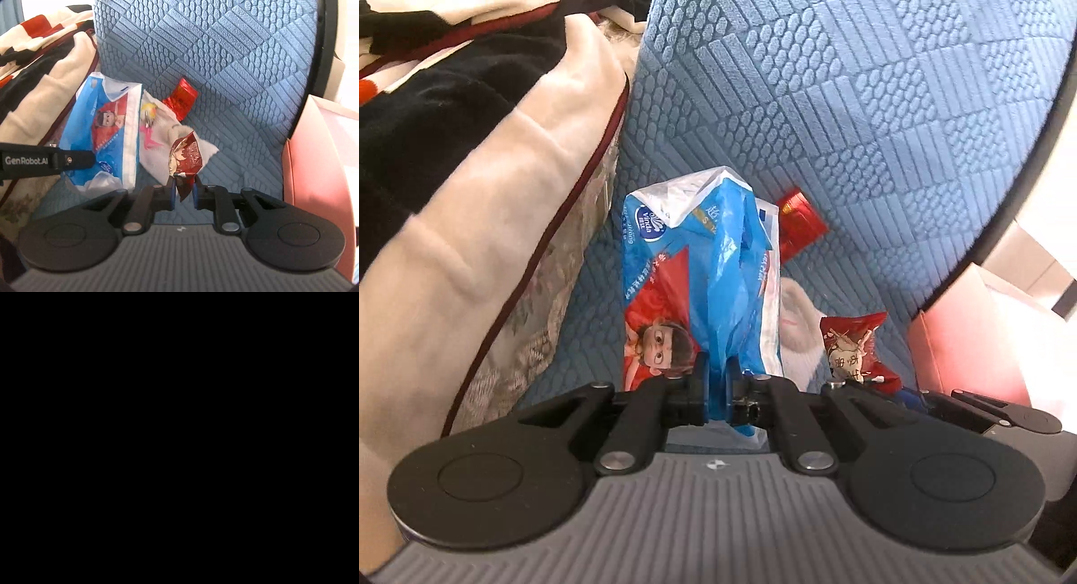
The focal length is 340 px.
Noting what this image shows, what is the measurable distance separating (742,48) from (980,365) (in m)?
0.339

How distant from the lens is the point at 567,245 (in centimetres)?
22.6

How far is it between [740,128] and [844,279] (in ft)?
0.628

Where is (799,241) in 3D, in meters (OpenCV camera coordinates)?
(0.082, -0.043, 0.328)

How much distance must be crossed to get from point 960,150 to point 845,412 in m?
0.277

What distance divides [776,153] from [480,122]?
0.232 m

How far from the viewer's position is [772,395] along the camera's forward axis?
93 millimetres

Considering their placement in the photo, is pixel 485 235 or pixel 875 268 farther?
pixel 875 268

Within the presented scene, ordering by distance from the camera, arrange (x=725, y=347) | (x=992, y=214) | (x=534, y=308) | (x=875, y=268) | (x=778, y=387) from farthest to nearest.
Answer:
(x=875, y=268) > (x=992, y=214) > (x=534, y=308) > (x=725, y=347) > (x=778, y=387)

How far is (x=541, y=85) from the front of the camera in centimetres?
16.6

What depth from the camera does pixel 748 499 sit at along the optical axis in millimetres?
50

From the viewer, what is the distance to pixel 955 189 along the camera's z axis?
25.0cm

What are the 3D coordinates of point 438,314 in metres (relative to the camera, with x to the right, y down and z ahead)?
(-0.119, 0.013, 0.106)

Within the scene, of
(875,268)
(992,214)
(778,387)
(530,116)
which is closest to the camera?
(778,387)

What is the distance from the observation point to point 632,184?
11.53 inches

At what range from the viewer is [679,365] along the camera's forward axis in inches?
5.27

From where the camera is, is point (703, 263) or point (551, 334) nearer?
point (703, 263)

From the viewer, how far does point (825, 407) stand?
88mm

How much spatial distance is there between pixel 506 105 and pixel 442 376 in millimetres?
145

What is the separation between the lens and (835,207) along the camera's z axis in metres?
0.308

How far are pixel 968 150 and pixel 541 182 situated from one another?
0.335 metres

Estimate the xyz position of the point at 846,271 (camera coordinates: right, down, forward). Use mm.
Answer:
(139, -14, 346)

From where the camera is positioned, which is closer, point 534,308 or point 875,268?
point 534,308
